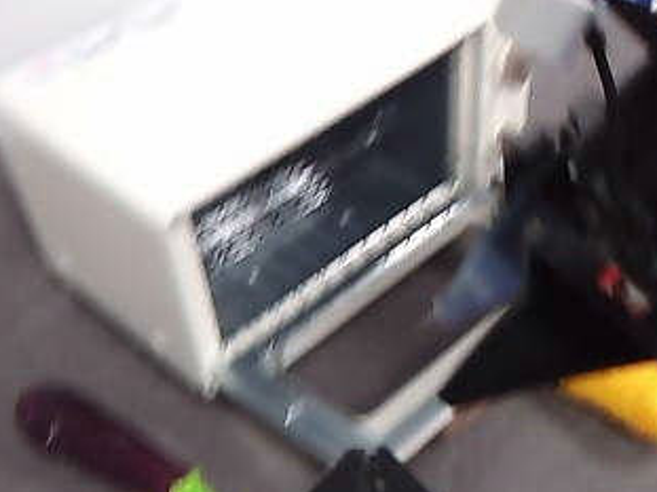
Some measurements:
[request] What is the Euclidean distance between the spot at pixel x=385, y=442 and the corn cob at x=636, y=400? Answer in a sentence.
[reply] A straight line from the spot at pixel x=385, y=442 to the corn cob at x=636, y=400 would be 178 mm long.
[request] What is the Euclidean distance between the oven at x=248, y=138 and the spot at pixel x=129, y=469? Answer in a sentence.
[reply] A straight line from the oven at x=248, y=138 to the spot at pixel x=129, y=469 would be 236 mm long.
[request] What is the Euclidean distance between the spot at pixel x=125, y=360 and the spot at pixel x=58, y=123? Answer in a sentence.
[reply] A straight line from the spot at pixel x=125, y=360 to the spot at pixel x=58, y=123 would be 208 mm long.
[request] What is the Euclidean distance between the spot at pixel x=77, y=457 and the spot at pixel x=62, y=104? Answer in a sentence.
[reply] A straight line from the spot at pixel x=77, y=457 to the spot at pixel x=62, y=104 would be 237 mm long.
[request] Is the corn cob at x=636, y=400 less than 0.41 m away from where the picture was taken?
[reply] no
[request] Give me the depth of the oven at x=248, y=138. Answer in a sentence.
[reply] The distance from the camera to the oven at x=248, y=138 is 596 mm.
